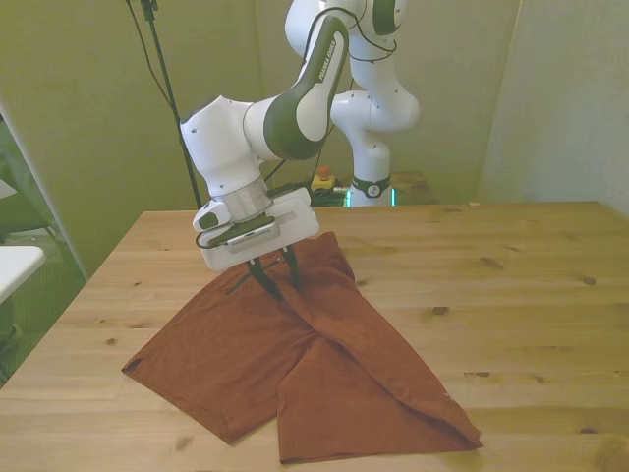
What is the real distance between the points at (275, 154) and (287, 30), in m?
0.248
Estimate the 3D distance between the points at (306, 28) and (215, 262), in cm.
40.9
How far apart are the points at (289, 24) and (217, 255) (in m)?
0.410
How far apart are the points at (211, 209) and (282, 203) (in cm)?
11.1
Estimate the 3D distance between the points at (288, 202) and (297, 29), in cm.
29.0
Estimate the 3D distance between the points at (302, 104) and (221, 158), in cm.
13.8
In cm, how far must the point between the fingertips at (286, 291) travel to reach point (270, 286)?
3.5
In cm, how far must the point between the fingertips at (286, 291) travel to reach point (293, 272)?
4.8
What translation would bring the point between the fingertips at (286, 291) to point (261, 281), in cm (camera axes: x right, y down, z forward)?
-4.2, -2.1, -2.6
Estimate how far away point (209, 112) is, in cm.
54.0
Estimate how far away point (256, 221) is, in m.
0.614
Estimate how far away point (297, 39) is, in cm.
65.2
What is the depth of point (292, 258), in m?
0.667
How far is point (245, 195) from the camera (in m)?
0.583
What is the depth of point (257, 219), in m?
0.614
